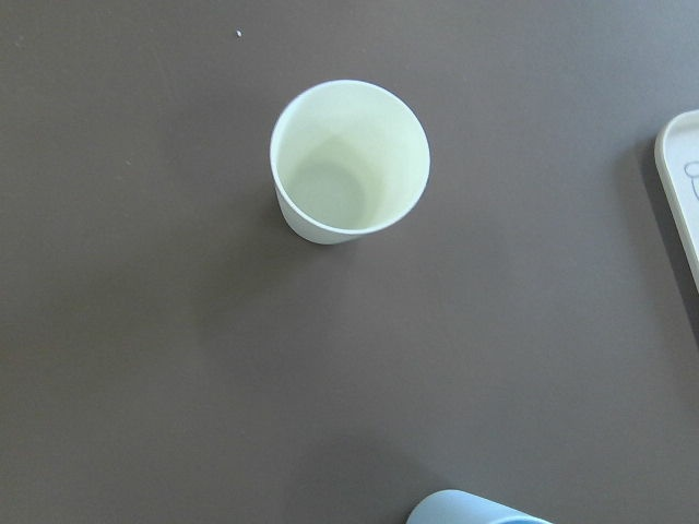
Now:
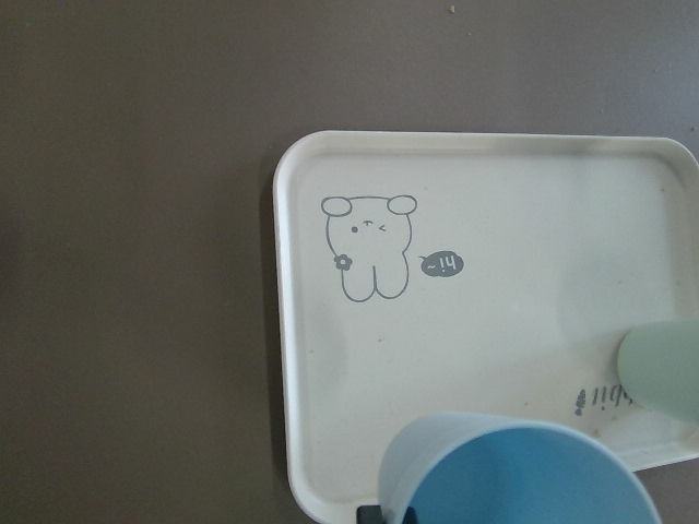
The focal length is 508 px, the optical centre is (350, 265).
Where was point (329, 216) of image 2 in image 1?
[691, 178]
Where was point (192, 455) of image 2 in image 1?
[655, 375]
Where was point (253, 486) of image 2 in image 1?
out of view
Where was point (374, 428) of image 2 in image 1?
out of view
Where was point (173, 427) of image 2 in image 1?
[637, 356]
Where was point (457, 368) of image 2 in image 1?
out of view
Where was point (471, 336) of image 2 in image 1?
out of view
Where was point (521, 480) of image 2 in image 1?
out of view
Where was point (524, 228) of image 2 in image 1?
out of view
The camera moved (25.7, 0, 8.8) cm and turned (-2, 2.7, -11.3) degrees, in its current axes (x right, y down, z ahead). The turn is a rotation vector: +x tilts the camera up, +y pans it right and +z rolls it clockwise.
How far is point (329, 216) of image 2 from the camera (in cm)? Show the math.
Same point in image 1: (691, 178)
Lens distortion: small
Without the rotation = (691, 178) rotated by (2, -2.7, 11.3) degrees = (670, 227)
Disparity in x = 670 - 329 = 341 px
Pixels from centre = 670 - 350 = 320 px
Depth = (focal length * move right - pixels from centre * move ahead) / disparity = (508 * 25.7 - 320 * 8.8) / 341 = (13055.6 - 2816) / 341 = 10239.6 / 341 = 30.0 cm
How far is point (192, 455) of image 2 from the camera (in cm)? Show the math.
Same point in image 1: (655, 375)
Lens distortion: small
Without the rotation = (655, 375) rotated by (2, -2.7, 11.3) degrees = (596, 407)
Disparity in x = 596 - 192 = 404 px
Pixels from centre = 596 - 350 = 246 px
Depth = (focal length * move right - pixels from centre * move ahead) / disparity = (508 * 25.7 - 246 * 8.8) / 404 = (13055.6 - 2164.8) / 404 = 10890.8 / 404 = 27.0 cm
